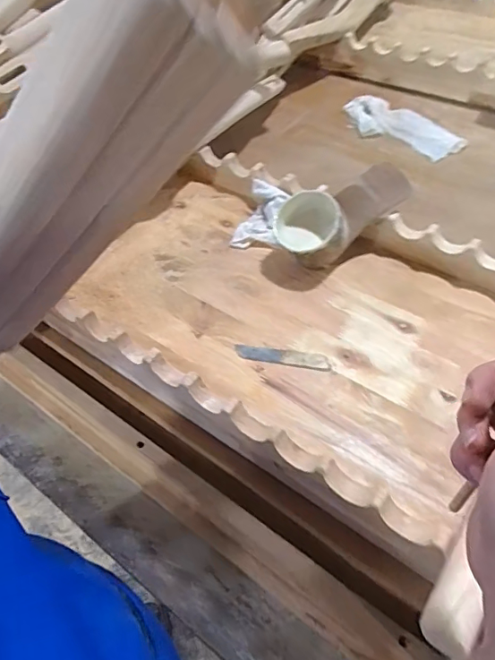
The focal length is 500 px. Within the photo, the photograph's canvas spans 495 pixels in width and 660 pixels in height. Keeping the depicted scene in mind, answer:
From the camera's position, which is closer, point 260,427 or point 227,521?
point 260,427

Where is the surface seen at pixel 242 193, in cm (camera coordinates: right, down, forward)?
(-1.0, -19.6, 72.4)

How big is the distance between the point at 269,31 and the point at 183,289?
527 mm

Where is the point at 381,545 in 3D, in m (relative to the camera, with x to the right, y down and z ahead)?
(0.115, 0.187, 0.445)

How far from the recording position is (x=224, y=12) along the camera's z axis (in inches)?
9.65

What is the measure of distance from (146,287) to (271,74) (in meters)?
0.51

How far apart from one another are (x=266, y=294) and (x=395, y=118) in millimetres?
487

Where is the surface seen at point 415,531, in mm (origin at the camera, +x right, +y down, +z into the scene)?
(130, 157, 404)

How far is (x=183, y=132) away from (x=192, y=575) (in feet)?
1.65

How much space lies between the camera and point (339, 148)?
862 millimetres

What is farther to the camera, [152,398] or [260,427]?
[152,398]

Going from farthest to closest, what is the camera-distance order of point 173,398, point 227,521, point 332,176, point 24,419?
point 332,176 > point 24,419 > point 227,521 > point 173,398

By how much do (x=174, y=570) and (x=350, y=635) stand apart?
0.21 m

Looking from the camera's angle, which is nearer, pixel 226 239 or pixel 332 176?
pixel 226 239

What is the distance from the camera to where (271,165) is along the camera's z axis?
2.761 feet

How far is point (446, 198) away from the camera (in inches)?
30.21

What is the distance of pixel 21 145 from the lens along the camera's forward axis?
0.28 metres

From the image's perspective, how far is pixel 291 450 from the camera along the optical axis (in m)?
0.45

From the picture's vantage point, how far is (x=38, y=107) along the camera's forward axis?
0.862ft

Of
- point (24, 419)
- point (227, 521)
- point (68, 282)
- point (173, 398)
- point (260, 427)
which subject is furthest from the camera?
point (24, 419)

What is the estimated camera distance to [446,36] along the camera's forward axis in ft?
3.53

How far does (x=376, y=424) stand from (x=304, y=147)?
550 millimetres

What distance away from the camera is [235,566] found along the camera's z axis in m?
0.59
